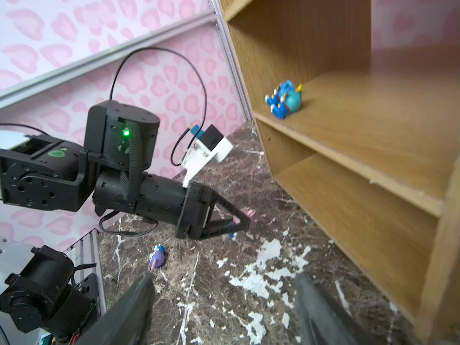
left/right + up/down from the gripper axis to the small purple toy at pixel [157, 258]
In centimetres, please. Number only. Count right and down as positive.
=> [-13.6, 22.8]
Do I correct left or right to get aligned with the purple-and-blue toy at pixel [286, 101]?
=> right
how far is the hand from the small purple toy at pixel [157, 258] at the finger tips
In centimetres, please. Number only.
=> 34.0
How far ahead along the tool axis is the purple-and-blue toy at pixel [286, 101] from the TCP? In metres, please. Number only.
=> 0.232
